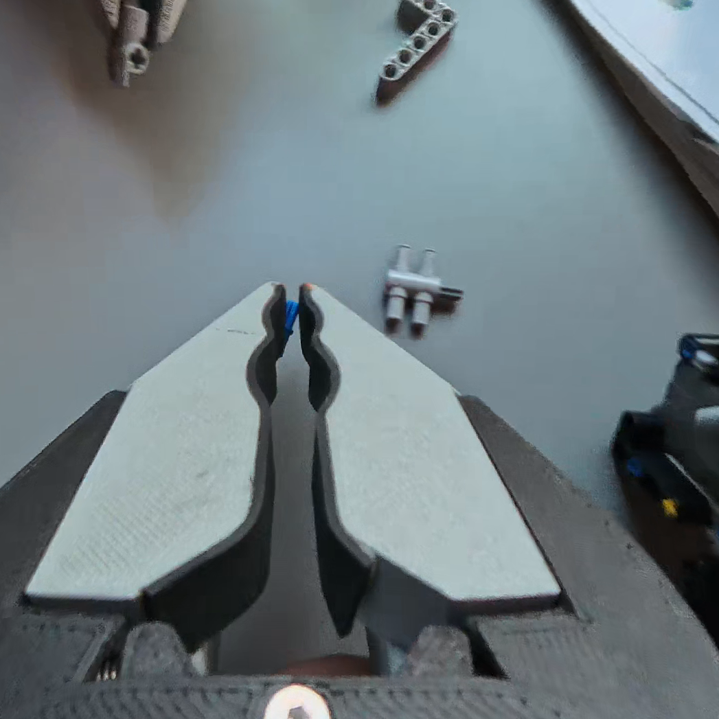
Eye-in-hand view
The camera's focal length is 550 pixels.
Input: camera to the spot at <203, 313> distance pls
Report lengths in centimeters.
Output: That's 17 centimeters.
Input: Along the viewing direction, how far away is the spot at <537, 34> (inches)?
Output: The spot at <537, 34> sits about 8 inches away.
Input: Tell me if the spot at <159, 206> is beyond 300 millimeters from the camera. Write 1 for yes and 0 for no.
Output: 0
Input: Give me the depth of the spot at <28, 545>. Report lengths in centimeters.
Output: Close to 7 centimeters.
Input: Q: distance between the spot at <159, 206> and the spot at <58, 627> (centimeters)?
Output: About 14 centimeters apart.
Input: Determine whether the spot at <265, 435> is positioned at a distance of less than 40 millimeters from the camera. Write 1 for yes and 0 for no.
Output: 0
